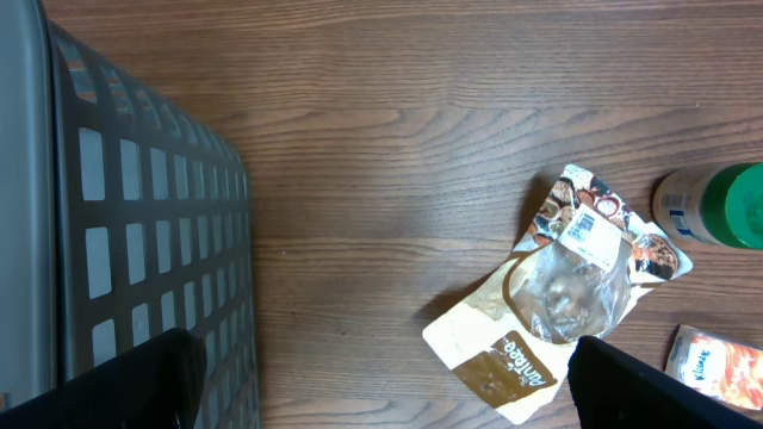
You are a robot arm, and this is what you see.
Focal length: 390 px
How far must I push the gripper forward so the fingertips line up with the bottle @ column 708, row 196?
~0.199 m.
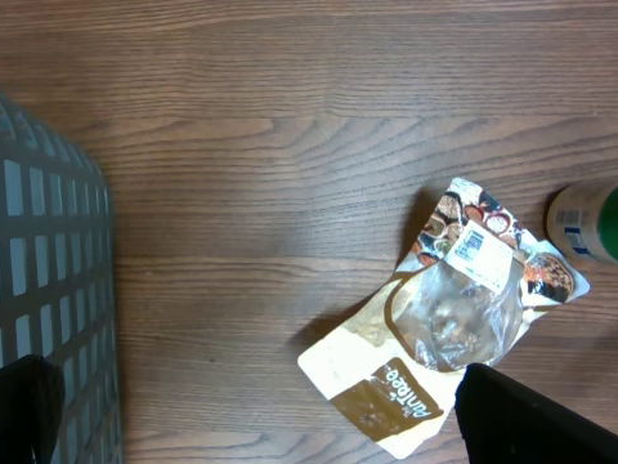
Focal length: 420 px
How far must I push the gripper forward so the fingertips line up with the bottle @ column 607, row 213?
~0.199 m.
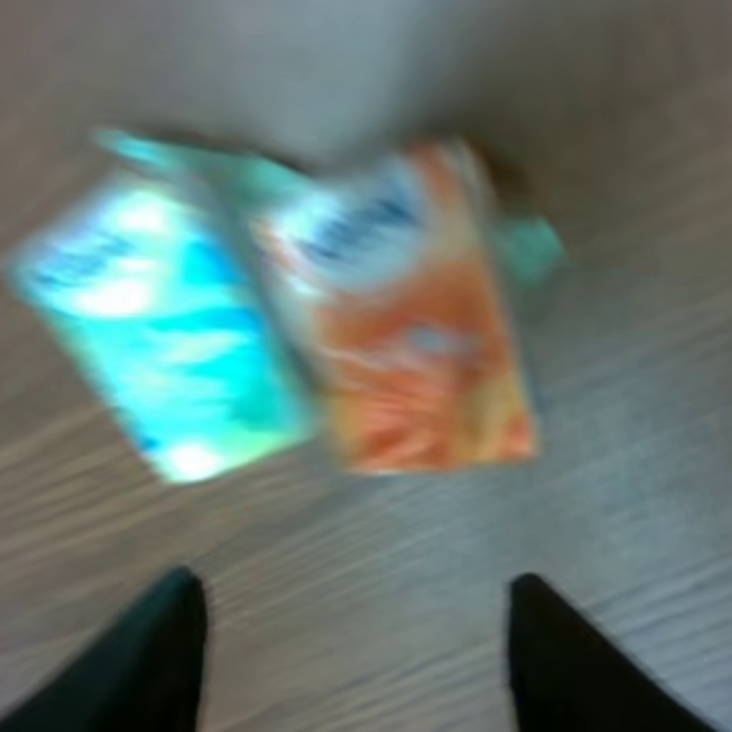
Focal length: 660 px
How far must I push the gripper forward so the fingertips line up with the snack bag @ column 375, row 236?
~0.070 m.
